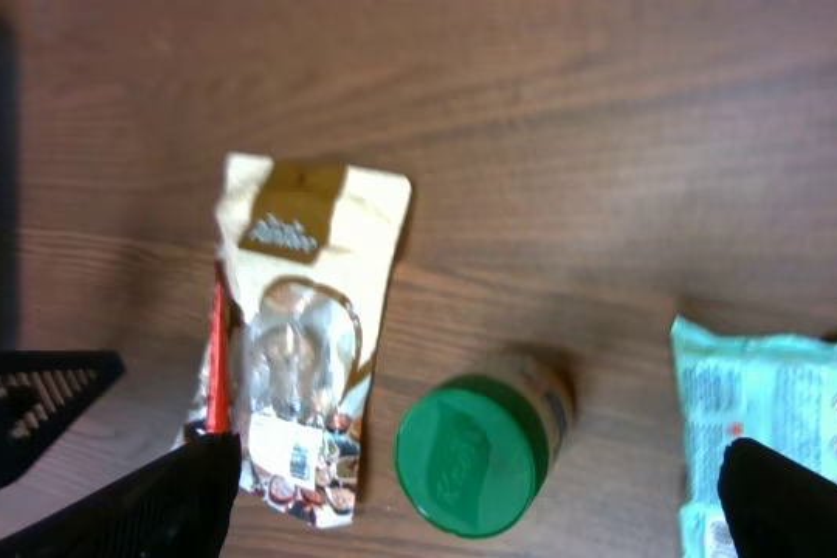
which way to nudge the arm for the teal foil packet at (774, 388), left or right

right

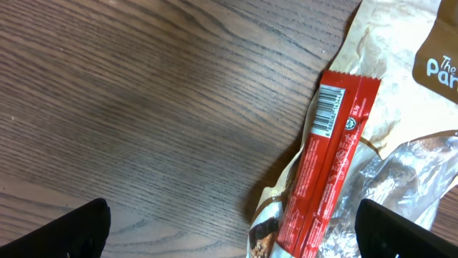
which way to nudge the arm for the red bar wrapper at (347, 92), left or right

right

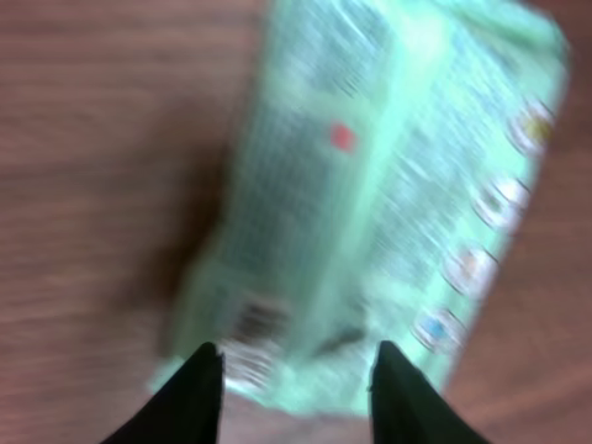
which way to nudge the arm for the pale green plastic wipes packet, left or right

right

